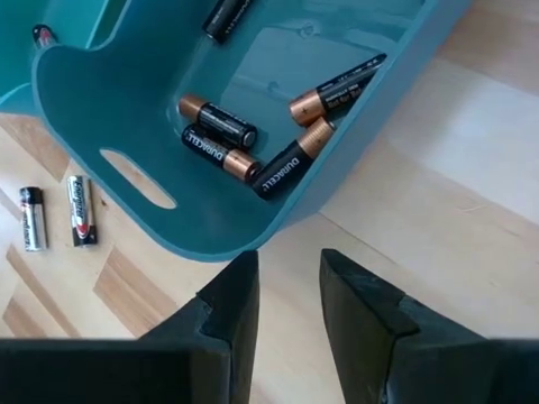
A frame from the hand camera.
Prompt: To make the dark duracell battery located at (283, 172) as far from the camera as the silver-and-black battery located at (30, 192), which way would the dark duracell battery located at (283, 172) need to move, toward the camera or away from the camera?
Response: away from the camera

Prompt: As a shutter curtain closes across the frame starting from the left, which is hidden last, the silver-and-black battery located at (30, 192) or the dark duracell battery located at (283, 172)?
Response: the dark duracell battery

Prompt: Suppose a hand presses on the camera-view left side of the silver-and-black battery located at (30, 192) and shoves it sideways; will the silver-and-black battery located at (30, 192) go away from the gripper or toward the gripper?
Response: toward the gripper

